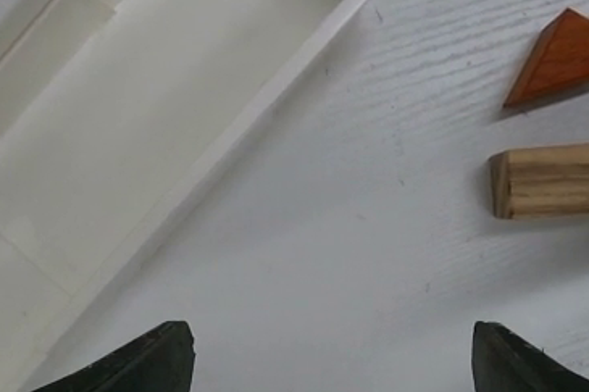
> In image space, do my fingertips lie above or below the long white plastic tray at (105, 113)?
below
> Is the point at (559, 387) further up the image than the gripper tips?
no
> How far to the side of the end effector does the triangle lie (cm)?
9.9 cm right
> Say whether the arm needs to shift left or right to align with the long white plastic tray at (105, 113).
left
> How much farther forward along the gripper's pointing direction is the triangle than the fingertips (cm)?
15.1 cm
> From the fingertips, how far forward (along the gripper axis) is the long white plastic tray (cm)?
15.0 cm
